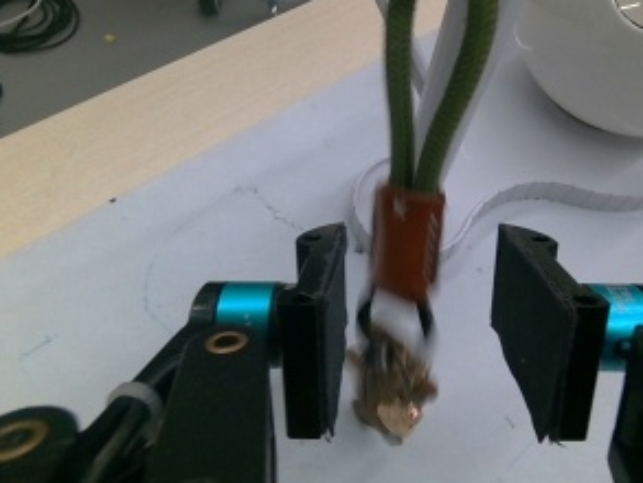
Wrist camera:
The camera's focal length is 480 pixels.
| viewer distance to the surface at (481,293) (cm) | 22 |
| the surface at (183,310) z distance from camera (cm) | 22 |
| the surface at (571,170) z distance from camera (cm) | 24 |
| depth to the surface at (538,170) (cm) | 24 |
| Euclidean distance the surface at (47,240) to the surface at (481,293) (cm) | 21 |
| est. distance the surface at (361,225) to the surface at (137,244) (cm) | 11 |
